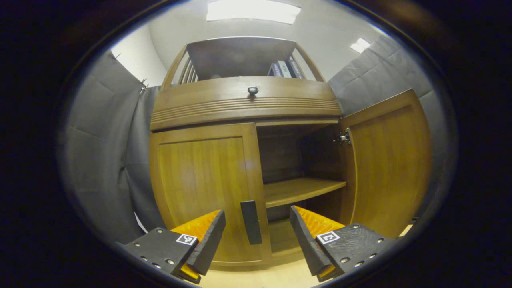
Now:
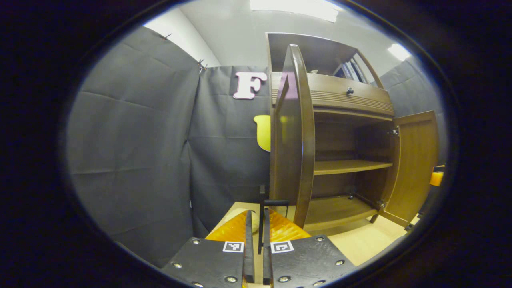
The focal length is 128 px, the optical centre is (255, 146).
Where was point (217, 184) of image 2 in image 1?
[158, 210]
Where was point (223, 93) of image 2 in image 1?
hidden
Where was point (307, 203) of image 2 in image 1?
moved
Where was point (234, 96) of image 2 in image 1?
hidden
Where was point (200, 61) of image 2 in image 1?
[142, 81]
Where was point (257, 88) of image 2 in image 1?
hidden
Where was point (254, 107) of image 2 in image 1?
hidden
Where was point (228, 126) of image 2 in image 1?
hidden
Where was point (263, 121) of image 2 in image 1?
hidden
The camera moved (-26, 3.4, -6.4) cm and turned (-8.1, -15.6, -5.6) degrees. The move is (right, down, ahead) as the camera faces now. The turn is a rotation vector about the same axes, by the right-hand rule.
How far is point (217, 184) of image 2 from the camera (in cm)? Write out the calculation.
In image 1: (158, 210)
Lens distortion: too large to triangulate
Depth: about 90.5 cm
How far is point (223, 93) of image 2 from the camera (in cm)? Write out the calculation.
In image 1: hidden, so can't triangulate
Depth: about 97.3 cm
